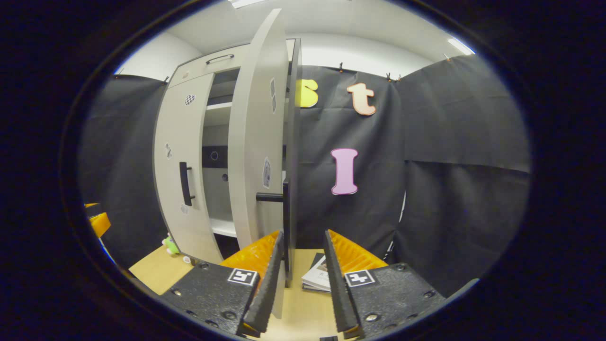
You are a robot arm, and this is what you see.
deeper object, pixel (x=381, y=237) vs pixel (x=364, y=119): pixel (x=381, y=237)
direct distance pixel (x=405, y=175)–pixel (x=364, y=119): 0.362 m
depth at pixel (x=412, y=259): 0.504 m
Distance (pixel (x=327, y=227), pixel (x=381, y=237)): 0.323 m
